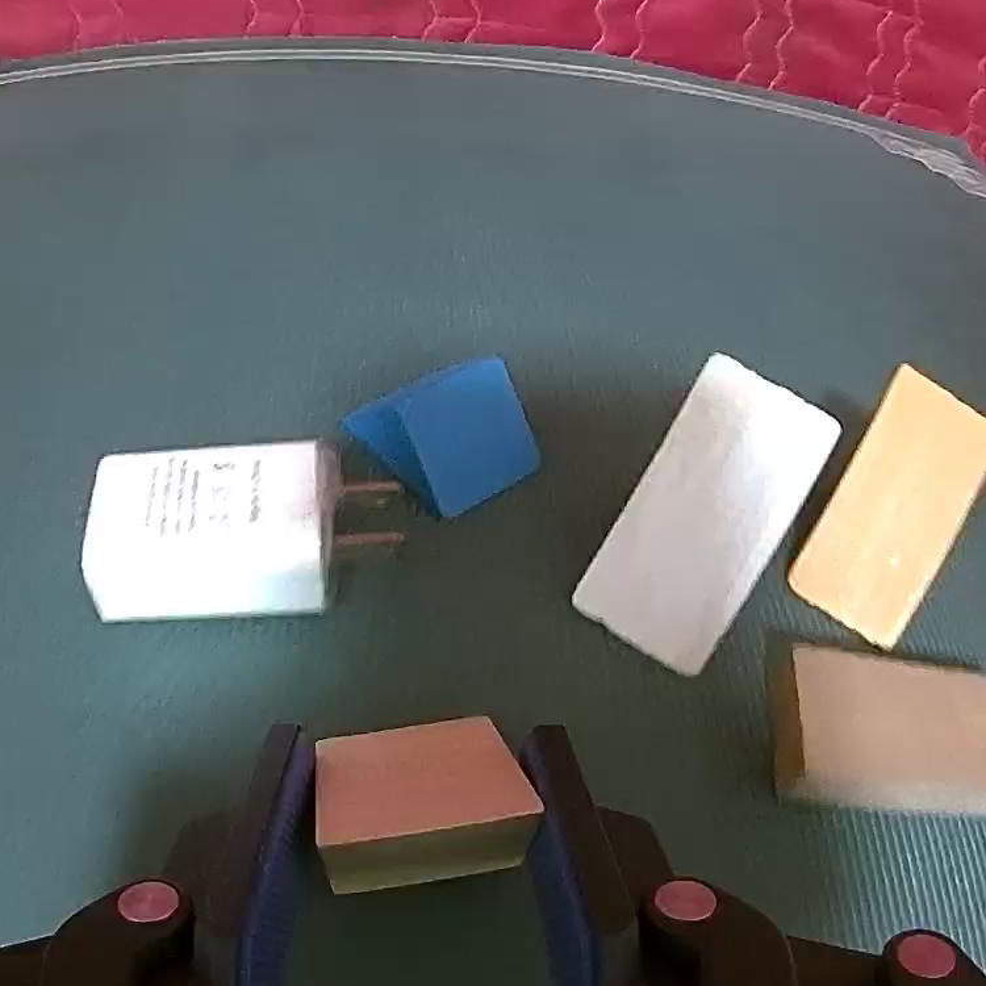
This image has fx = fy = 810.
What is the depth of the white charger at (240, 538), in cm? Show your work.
True size ≈ 3.1 cm
Opposite edges: (237, 446), (244, 615)
Size in pixels = sqrt((244 - 237)^2 + (615 - 446)^2) = 169 px
Depth = focal length * true size / size in pixels = 810 * 3.1 / 169 = 14.9 cm
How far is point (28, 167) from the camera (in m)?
0.273
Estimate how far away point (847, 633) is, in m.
0.161
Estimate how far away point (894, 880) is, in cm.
12.4
